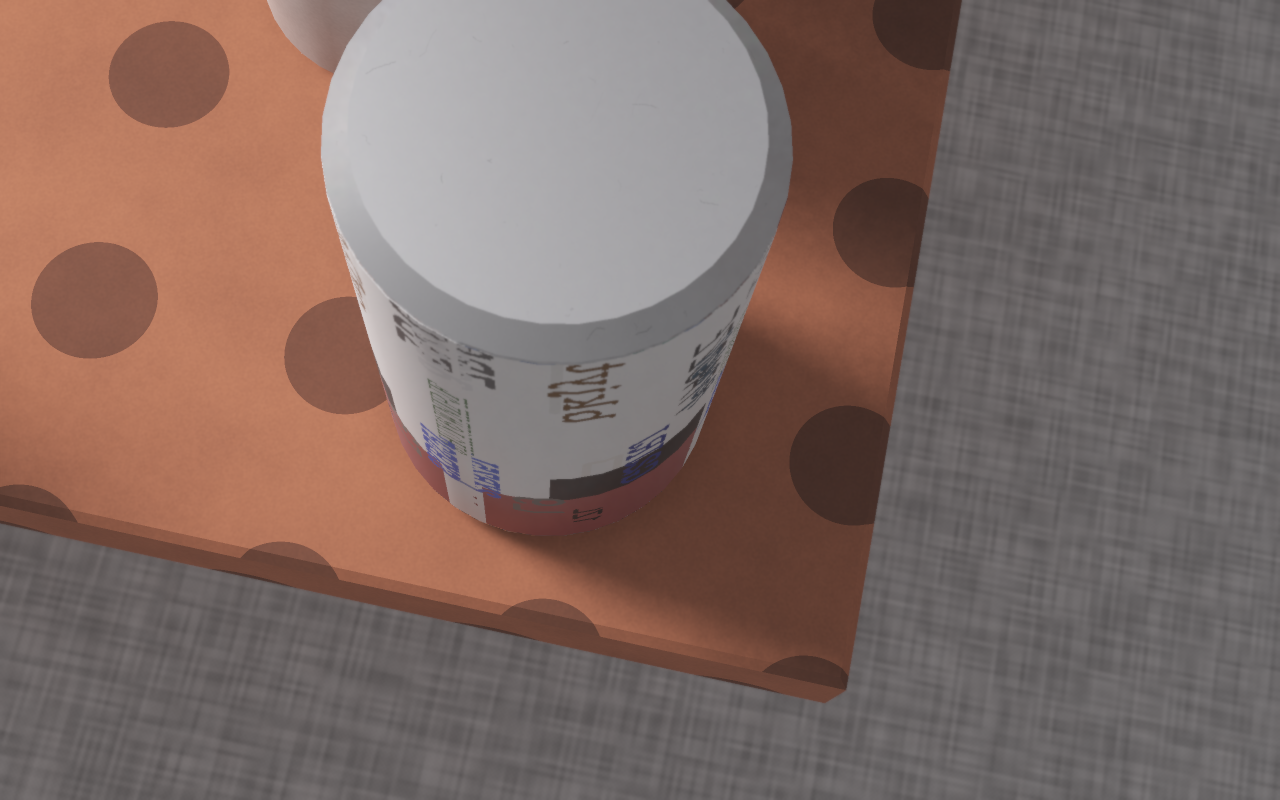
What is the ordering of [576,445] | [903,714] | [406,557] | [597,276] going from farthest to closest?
[903,714] → [406,557] → [576,445] → [597,276]

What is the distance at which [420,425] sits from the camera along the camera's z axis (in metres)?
0.278

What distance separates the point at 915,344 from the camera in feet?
3.862

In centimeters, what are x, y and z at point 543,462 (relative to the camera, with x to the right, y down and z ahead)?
(-1.6, 1.0, 26.8)

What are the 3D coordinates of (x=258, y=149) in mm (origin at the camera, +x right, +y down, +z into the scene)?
(-83, -54, 349)

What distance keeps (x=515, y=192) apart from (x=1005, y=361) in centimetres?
100.1

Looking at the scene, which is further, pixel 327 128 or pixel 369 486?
pixel 369 486

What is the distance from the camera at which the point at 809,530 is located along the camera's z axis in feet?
1.093

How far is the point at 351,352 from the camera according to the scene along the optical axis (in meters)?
0.338

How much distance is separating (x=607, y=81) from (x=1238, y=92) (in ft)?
3.773

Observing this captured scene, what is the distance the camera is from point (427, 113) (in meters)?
0.221

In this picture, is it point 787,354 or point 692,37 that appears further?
point 787,354

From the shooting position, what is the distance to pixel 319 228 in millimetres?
345

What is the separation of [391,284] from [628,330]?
0.107 ft

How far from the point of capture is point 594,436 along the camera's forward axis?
0.255 meters

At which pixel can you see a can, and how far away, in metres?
(554, 237), 0.217 metres

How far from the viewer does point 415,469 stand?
0.331 metres

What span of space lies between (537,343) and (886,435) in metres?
0.144
